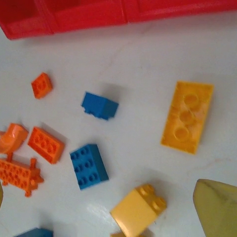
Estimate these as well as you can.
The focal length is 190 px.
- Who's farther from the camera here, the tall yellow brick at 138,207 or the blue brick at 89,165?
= blue brick
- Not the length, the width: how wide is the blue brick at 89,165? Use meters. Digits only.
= 0.036
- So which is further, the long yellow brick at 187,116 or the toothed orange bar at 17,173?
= toothed orange bar
